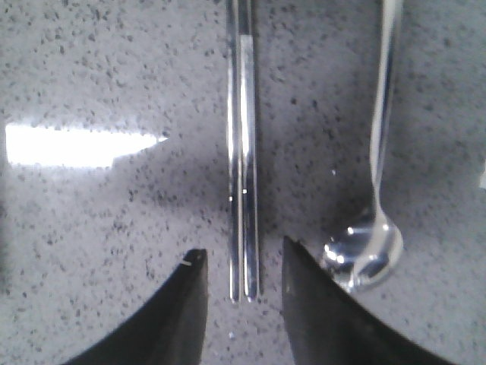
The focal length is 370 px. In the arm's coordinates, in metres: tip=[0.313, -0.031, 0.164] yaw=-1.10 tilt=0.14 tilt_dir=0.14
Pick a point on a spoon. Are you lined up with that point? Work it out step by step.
Spoon: pixel (360, 256)
Going straight down, the gripper lands at: (243, 218)
Gap right in the picture ≈ 0.055 m
Gap up in the picture ≈ -0.021 m
Picture right, in the arm's axes = (cos(yaw), sin(yaw)) = (cos(-1.10), sin(-1.10)) = (0.454, -0.891)
Picture up, in the arm's axes = (-sin(yaw), cos(yaw)) = (0.891, 0.454)
Move = gap right · picture right + gap up · picture up = 0.055 · (0.454, -0.891) + (-0.021) · (0.891, 0.454) = (0.006, -0.059) m
Target = tip + move = (0.313, -0.031) + (0.006, -0.059) = (0.319, -0.090) m
Distance to move = √(0.006² + (-0.059)²) = 0.059 m
Lined up (within 0.02 m)? 0.059 ≥ 0.02, so no
